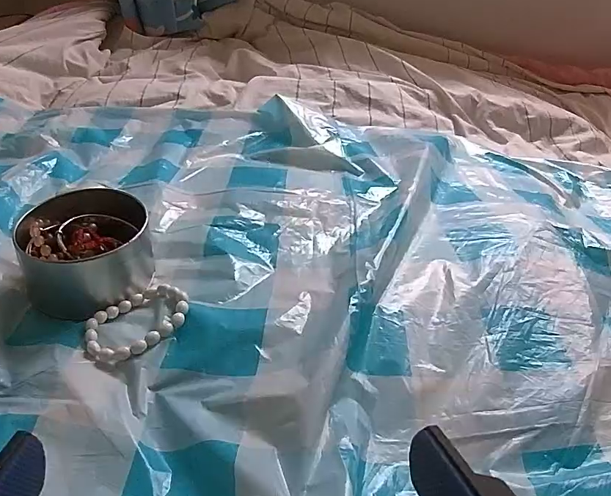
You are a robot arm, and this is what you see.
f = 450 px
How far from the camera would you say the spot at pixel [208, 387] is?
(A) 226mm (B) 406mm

(A)

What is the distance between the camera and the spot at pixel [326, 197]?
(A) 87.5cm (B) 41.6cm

(B)

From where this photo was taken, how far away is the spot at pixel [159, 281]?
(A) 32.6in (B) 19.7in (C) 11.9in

(C)

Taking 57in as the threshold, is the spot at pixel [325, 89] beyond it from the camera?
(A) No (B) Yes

(A)

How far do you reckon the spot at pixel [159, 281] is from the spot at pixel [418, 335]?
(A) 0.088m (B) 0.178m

(B)

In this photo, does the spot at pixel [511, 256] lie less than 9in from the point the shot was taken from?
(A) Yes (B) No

(B)

